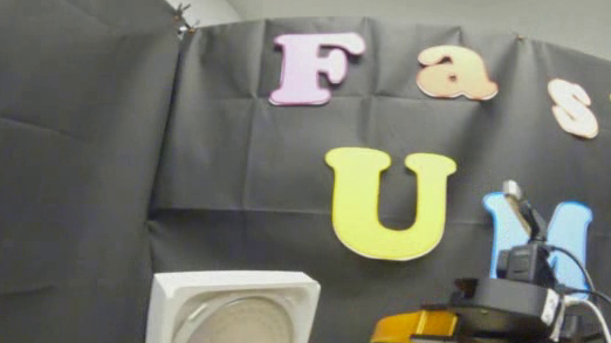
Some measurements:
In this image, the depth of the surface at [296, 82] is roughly 1.194 meters.
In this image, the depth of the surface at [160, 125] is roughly 1.144 meters.
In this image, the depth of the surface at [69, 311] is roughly 0.680 meters.
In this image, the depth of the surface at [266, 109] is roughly 1.167 meters.
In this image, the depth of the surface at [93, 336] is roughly 0.724 meters.
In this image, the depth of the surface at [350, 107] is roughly 1.140 meters.
